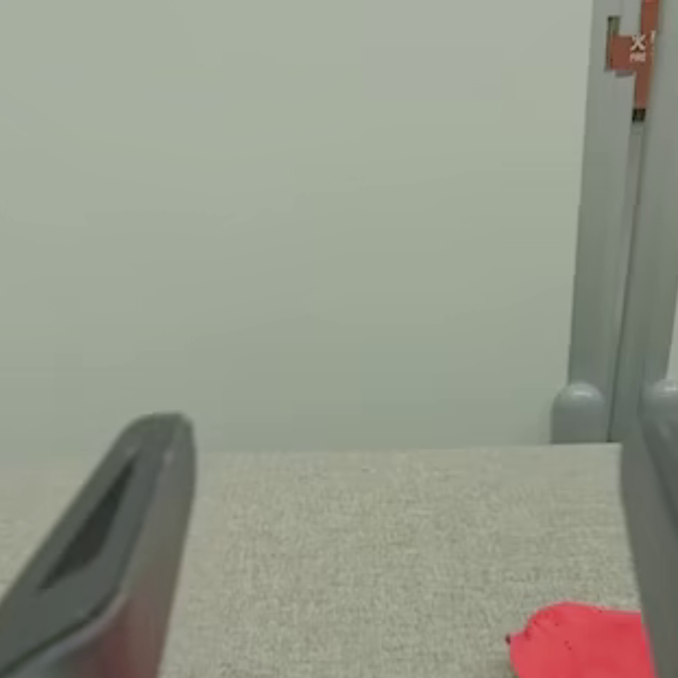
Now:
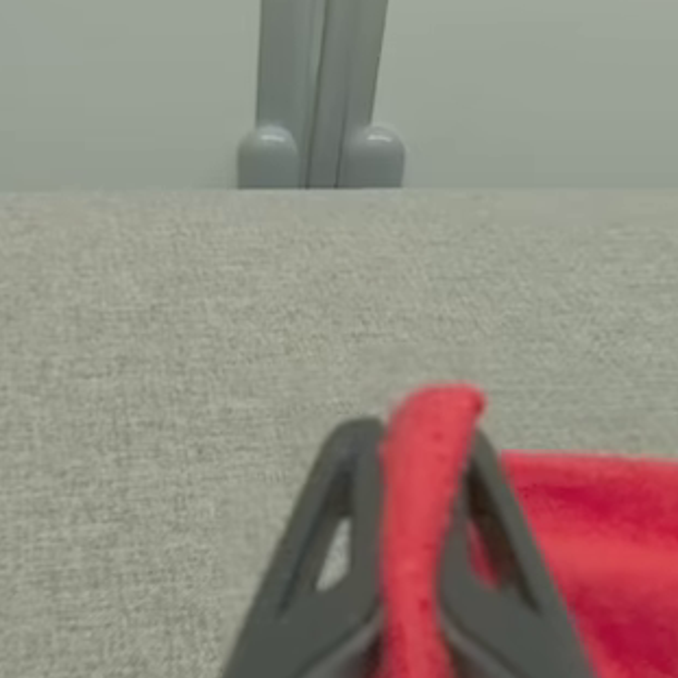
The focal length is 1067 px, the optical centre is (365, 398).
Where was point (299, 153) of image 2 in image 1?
[605, 404]
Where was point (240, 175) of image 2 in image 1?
[556, 423]
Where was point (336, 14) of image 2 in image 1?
[635, 293]
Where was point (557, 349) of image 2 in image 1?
out of view
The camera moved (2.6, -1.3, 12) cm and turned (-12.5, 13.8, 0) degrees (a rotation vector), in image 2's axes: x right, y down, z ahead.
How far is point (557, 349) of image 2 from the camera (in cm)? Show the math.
Match in image 1: out of view, so can't triangulate
Depth by eye ≈ 27.4 cm
